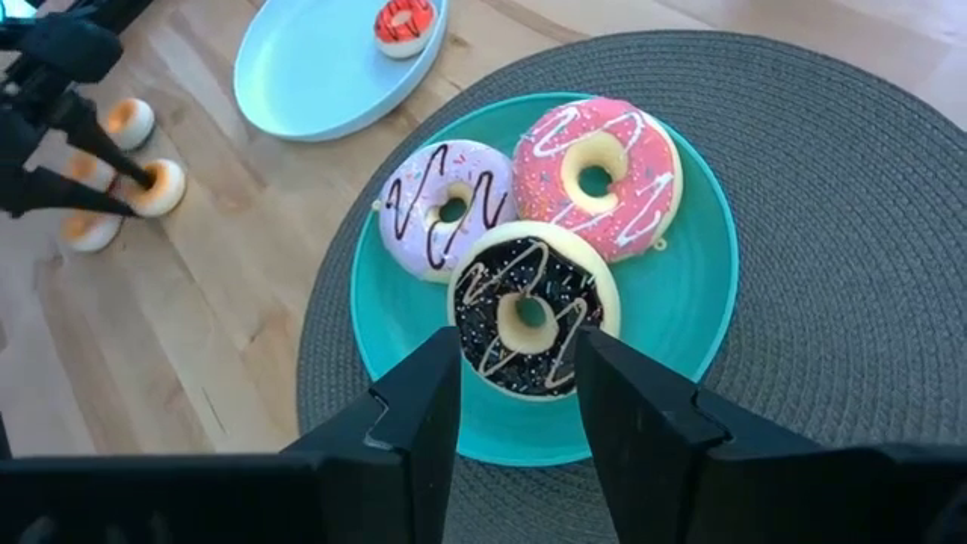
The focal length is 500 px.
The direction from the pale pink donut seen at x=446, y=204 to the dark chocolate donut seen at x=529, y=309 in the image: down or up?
Down.
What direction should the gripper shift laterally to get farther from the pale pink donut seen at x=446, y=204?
Right.
